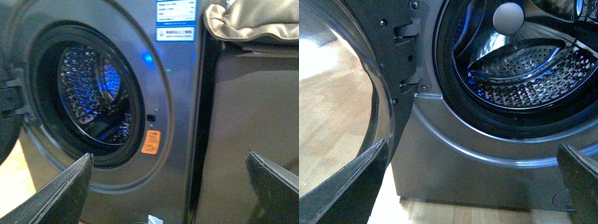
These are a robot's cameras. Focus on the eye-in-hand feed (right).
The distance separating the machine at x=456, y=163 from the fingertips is 419 mm.
